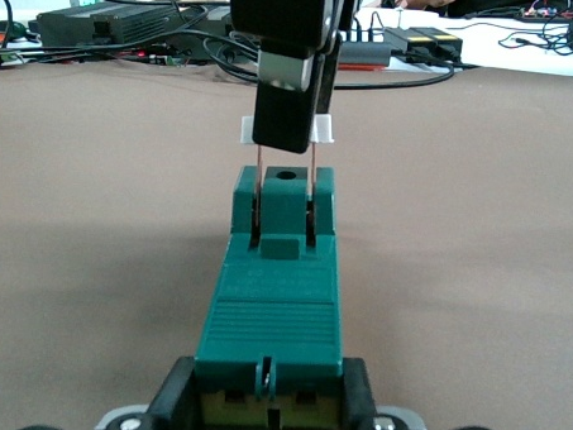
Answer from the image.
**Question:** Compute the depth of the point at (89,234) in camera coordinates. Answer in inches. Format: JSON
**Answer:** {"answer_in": 10.3}

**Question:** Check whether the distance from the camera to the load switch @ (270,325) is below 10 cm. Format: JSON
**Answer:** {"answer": false}

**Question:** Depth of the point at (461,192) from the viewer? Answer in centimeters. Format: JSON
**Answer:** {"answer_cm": 30.0}

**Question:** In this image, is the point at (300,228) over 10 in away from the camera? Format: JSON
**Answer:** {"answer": false}

